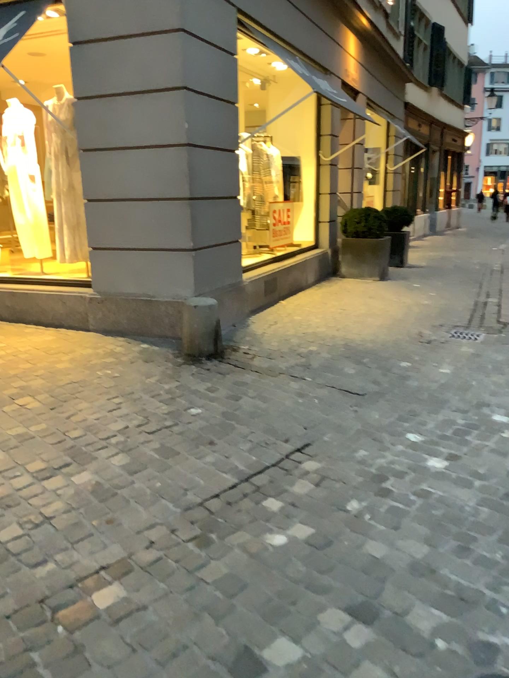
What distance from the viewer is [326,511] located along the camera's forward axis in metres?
2.31

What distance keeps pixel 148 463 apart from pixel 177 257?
2.32 metres

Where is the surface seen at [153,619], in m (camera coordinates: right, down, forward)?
(-0.31, 0.89, 1.72)

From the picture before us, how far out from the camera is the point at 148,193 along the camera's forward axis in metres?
4.58

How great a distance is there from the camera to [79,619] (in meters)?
1.74

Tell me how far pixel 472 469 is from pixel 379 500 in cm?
56

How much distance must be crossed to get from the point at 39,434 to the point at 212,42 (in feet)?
11.0

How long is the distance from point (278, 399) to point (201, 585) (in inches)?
69.8

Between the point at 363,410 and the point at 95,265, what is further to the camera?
the point at 95,265

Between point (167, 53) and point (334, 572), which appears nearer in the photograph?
point (334, 572)

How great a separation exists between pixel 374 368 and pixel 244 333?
130 centimetres

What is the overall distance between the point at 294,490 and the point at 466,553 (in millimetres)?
768

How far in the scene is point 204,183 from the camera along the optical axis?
15.3 ft

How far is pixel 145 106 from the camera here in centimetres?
443

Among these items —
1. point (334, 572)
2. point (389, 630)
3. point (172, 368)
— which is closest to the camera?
point (389, 630)

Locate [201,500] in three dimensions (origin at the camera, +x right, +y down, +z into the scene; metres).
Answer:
(-0.22, 0.73, 2.43)

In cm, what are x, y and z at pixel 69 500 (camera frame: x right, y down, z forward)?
(-79, 73, 242)

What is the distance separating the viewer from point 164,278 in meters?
4.74

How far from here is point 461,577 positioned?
187 centimetres

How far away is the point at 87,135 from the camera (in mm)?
4641

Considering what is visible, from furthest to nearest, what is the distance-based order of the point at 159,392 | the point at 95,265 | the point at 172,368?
1. the point at 95,265
2. the point at 172,368
3. the point at 159,392

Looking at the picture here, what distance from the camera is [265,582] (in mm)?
1869

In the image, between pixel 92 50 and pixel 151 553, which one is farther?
pixel 92 50
